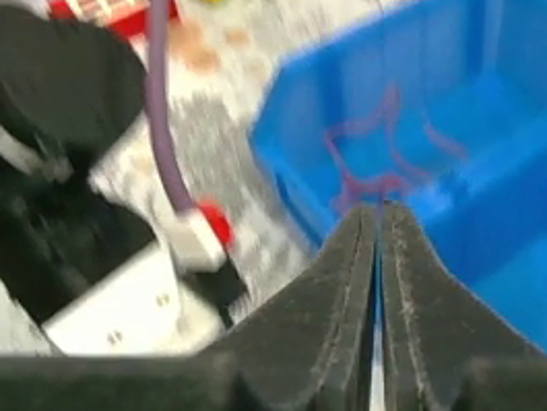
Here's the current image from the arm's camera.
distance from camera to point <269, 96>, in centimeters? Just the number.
55.6

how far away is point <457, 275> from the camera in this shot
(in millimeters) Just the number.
532

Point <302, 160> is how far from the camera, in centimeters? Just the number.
60.9

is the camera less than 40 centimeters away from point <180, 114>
no

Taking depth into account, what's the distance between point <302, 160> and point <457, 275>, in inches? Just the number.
5.9

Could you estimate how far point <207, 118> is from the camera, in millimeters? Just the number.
678

